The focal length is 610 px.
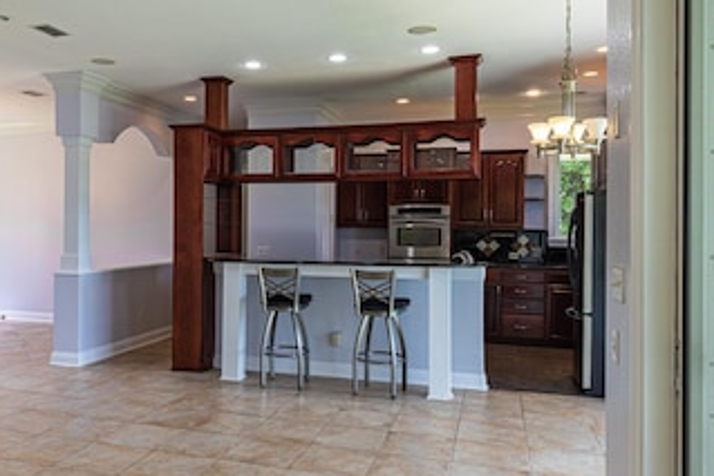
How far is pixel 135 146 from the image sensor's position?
804 cm

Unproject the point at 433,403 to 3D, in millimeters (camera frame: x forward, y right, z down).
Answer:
(4822, 538, 1255)

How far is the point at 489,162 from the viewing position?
760 cm

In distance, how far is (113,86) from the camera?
590 cm

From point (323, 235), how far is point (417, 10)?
3391 mm

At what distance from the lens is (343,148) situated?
536cm

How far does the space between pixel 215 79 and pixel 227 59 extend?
1.95 ft

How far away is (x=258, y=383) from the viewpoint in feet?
17.1

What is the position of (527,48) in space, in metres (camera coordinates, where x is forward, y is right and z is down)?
(5.10, 1.31, -1.52)

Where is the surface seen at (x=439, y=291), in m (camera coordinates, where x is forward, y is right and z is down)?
(4.94, 0.61, 0.41)

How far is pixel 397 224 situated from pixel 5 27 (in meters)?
4.47

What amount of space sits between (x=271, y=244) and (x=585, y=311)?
329cm

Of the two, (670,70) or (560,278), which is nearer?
(670,70)

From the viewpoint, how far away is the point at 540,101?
737 cm

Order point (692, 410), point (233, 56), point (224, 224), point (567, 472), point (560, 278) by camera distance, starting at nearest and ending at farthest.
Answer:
point (692, 410) < point (567, 472) < point (233, 56) < point (224, 224) < point (560, 278)

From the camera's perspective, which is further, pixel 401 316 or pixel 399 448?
pixel 401 316

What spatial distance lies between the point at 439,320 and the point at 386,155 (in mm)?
1561

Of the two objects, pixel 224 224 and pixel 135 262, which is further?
pixel 135 262

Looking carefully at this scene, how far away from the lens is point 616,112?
1966 millimetres

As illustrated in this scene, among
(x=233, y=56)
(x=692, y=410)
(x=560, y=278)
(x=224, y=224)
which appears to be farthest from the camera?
(x=560, y=278)

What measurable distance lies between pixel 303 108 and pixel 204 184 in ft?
6.93

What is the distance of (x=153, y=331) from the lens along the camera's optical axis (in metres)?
7.06

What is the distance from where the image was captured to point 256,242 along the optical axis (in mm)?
7016
